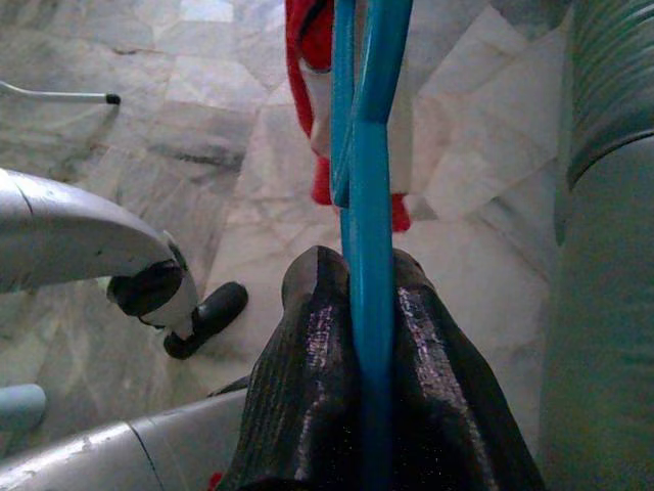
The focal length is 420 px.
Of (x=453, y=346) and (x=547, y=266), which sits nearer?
(x=453, y=346)

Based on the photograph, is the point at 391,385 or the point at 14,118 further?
the point at 14,118

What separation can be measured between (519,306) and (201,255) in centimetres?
59.3

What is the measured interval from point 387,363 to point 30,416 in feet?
3.065

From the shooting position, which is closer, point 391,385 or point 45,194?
point 391,385

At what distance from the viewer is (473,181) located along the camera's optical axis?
782 millimetres

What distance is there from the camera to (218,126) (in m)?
0.917

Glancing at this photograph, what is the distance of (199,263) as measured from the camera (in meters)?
0.816

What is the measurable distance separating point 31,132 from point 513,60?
1132 millimetres

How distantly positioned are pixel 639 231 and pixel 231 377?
63.2cm

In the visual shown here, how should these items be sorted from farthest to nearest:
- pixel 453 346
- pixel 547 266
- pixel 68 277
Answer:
1. pixel 547 266
2. pixel 68 277
3. pixel 453 346

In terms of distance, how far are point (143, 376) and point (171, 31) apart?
32.76 inches

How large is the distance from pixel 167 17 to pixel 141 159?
0.409 m

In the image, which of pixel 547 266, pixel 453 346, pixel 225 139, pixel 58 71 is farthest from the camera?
pixel 58 71

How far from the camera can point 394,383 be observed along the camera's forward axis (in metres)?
0.063

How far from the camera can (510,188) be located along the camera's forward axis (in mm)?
764

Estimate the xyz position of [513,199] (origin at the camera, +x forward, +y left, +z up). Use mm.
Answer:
(755, -342, 89)

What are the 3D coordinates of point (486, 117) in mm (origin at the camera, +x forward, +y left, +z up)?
(825, -321, 264)

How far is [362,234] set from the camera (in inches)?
2.80

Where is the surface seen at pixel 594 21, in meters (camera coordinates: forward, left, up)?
(0.473, -0.309, 0.263)

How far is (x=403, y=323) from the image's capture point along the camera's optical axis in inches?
2.58

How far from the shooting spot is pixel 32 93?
1002 millimetres

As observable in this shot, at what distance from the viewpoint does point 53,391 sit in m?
0.794
